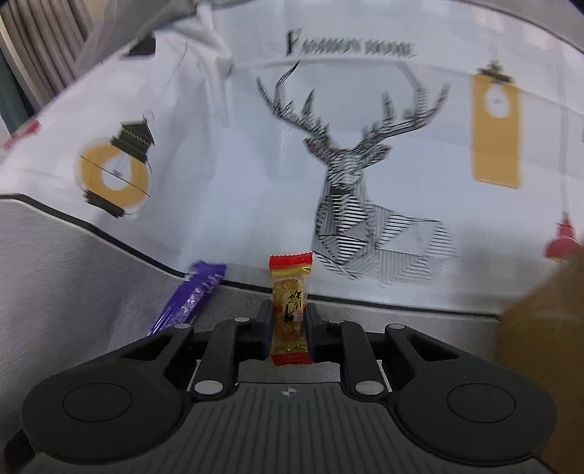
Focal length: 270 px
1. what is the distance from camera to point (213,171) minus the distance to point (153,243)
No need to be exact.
51 mm
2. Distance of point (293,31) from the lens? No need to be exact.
212 mm
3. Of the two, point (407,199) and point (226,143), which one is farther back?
point (226,143)
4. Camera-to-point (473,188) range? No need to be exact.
205 mm
